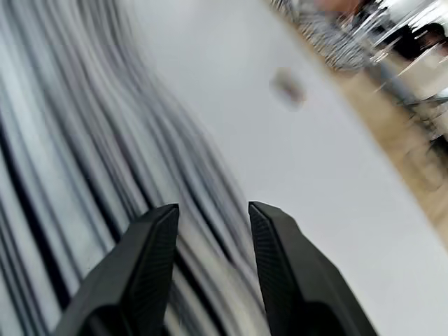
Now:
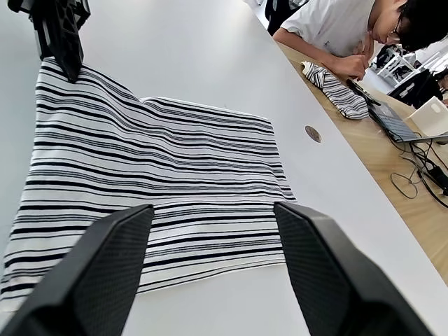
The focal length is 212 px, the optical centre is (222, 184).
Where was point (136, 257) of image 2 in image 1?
on the gripper
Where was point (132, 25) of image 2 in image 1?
out of view
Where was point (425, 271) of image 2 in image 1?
out of view
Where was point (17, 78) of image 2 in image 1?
out of view
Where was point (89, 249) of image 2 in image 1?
on the gripper
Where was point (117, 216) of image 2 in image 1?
on the gripper
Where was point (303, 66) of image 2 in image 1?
out of view
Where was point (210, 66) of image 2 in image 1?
out of view
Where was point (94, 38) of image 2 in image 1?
out of view
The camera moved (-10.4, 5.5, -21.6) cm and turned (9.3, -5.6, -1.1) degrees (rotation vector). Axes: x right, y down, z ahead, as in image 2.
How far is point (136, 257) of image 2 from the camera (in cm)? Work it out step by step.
Match in image 1: it moves with the camera, so can't triangulate
Depth ≈ 8.3 cm
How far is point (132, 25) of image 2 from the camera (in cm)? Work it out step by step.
Match in image 1: out of view, so can't triangulate
Depth ≈ 34.6 cm
